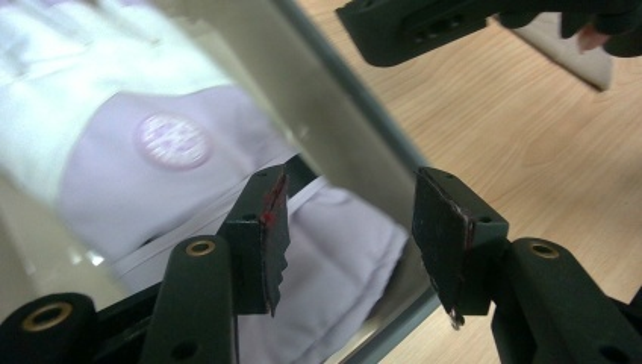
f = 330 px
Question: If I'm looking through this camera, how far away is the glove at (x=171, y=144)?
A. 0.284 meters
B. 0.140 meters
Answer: B

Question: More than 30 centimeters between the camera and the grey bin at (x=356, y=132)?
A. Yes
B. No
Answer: B

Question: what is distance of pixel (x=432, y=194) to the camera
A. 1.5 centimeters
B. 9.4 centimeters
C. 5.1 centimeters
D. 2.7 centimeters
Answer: B

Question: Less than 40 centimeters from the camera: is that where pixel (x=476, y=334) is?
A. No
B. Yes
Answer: B

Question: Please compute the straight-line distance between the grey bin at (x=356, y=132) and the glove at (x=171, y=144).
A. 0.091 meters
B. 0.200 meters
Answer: A

